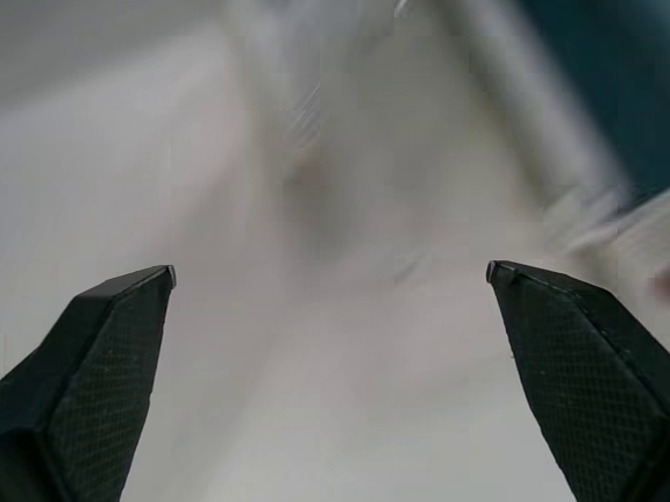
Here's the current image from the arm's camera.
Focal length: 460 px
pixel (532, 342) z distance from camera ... 89 millimetres
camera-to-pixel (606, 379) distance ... 66 millimetres
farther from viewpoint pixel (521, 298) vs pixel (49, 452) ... Pixel (521, 298)
